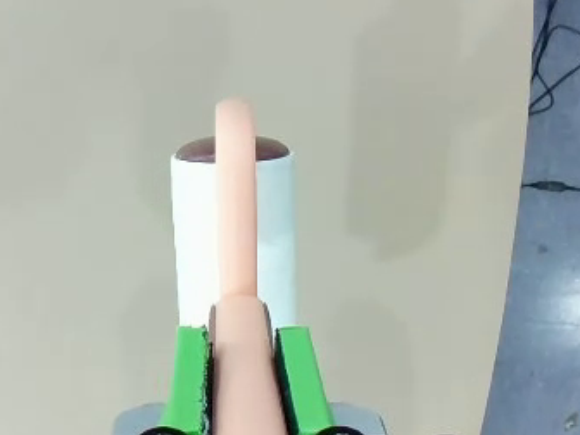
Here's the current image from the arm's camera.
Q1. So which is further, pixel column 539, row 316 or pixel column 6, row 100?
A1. Pixel column 539, row 316

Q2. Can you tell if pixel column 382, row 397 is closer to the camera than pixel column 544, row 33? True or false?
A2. True

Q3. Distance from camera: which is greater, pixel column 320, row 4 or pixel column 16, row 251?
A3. Pixel column 16, row 251

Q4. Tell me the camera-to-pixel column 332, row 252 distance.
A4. 14.4 inches

